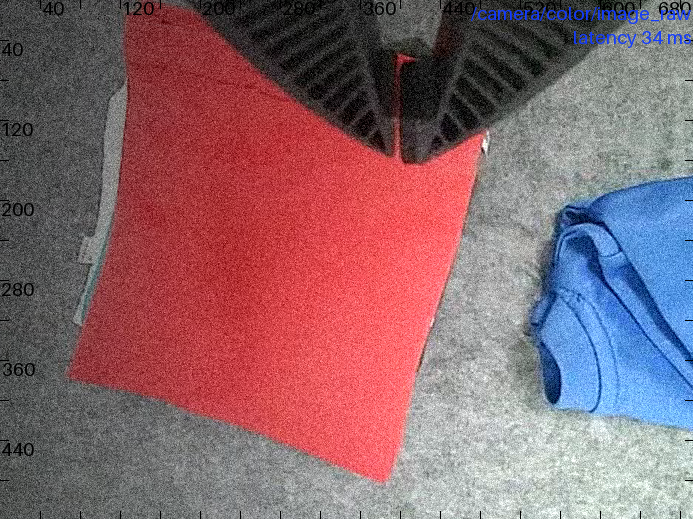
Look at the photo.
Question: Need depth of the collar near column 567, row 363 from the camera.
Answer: 29.2 cm

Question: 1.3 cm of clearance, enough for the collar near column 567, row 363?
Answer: no

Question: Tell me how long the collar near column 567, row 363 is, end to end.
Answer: 5.4 cm

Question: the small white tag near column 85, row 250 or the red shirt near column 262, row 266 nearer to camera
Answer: the red shirt

